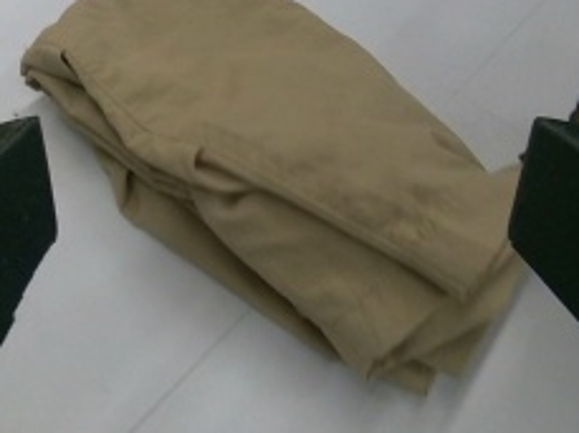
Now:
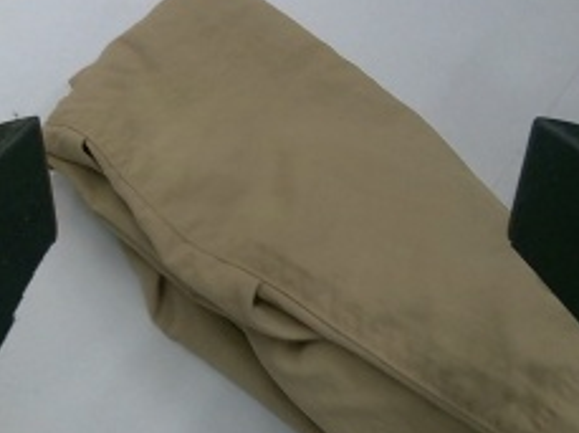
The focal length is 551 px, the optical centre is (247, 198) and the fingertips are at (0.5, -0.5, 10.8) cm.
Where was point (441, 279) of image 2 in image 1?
[353, 140]
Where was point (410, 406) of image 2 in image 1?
[324, 236]
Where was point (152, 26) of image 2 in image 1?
out of view
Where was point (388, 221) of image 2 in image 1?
[315, 106]
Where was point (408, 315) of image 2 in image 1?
[319, 159]
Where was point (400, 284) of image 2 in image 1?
[318, 144]
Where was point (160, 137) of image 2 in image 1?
[128, 56]
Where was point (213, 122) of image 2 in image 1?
[176, 48]
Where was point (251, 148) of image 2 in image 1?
[208, 66]
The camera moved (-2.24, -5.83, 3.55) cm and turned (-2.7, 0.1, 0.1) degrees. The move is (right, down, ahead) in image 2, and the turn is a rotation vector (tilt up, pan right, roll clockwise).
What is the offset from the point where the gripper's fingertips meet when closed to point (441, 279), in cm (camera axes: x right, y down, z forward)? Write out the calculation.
In image 1: (353, 140)
Lens distortion: small
With the camera's turn undone = (353, 140) rotated by (2.7, -0.1, -0.1) degrees = (353, 113)
Shift in y = 113 - 279 = -166 px
Pixels from centre = 113 - 198 = -85 px
Depth = (focal length * move down - pixels from centre * move ahead) / shift = (551 * (-5.83) - (-85) * 3.55) / (-166) = (-3212.33 - (-301.75)) / (-166) = -2910.58 / (-166) = 17.5 cm
Right of the camera = (x - centre x) * depth / focal length = (441 - 247) * 17.5 / 551 = 6.2 cm
Down from the camera = (y - centre y) * depth / focal length = (279 - 198) * 17.5 / 551 = 2.6 cm
Offset = (right, down, depth) - fingertips = (6.2, 2.6, 17.5) - (0.5, -0.5, 10.8) = (5.7, 3.1, 6.7) cm
Is that point where the fingertips would close? no
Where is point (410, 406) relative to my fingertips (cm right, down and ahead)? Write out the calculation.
In image 1: (324, 236)
Lens distortion: small
With the camera's turn undone = (324, 236) rotated by (2.7, -0.1, -0.1) degrees = (323, 210)
Shift in y = 210 - 406 = -196 px
Pixels from centre = 210 - 198 = 12 px
Depth = (focal length * move down - pixels from centre * move ahead) / shift = (551 * (-5.83) - 12 * 3.55) / (-196) = (-3212.33 - 42.6) / (-196) = -3254.93 / (-196) = 16.6 cm
Right of the camera = (x - centre x) * depth / focal length = (410 - 247) * 16.6 / 551 = 4.9 cm
Down from the camera = (y - centre y) * depth / focal length = (406 - 198) * 16.6 / 551 = 6.3 cm
Offset = (right, down, depth) - fingertips = (4.9, 6.3, 16.6) - (0.5, -0.5, 10.8) = (4.4, 6.8, 5.8) cm
Is that point where the fingertips would close? no
